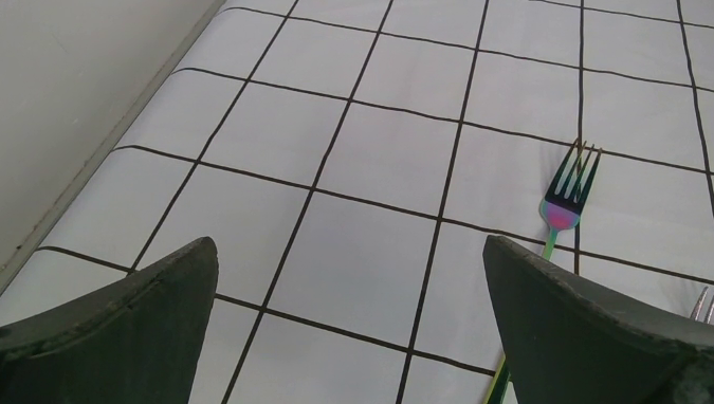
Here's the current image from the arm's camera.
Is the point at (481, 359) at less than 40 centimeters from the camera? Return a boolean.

True

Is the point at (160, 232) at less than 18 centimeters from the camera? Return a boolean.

False

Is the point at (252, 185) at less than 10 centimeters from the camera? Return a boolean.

False

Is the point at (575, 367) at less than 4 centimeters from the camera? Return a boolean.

False

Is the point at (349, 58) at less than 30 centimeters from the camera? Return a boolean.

False

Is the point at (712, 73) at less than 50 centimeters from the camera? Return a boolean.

True

